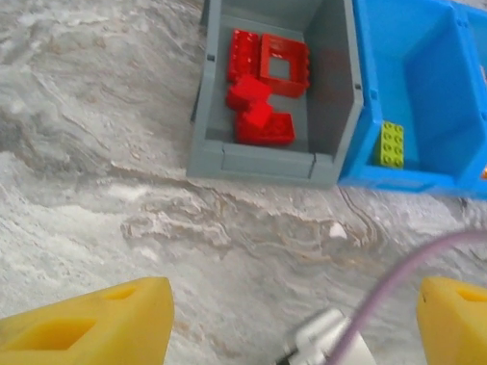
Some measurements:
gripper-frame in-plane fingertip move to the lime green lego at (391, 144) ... 12.2 cm right and 12.1 cm down
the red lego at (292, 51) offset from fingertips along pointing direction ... 42.1 cm
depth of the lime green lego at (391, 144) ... 47.5 cm
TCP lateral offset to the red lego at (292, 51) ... 0.3 cm left
